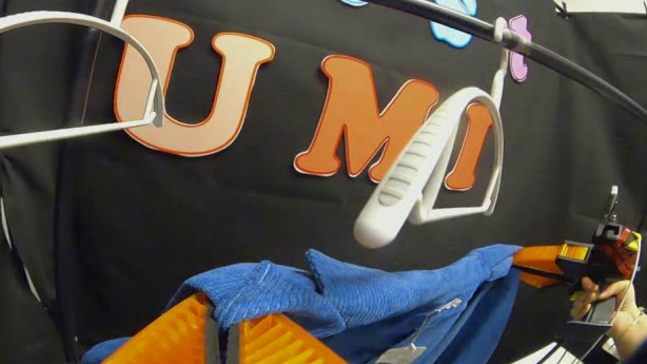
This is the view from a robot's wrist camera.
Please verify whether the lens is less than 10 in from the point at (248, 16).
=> nope
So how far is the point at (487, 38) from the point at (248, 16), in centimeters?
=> ~50.2 cm
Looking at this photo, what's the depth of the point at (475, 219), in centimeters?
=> It's roughly 109.7 cm from the lens.
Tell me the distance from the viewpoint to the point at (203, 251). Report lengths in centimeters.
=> Around 76.7 cm.
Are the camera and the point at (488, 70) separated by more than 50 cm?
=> yep
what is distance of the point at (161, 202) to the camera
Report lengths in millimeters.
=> The camera is 682 mm from the point at (161, 202).
